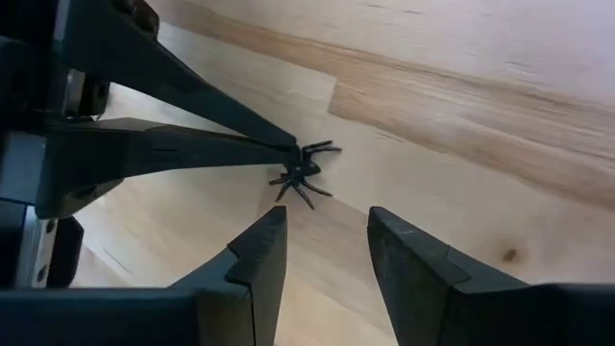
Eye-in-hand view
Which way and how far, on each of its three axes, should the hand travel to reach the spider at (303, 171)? Left by 1.2 centimeters, then up by 1.1 centimeters, then forward by 2.3 centimeters
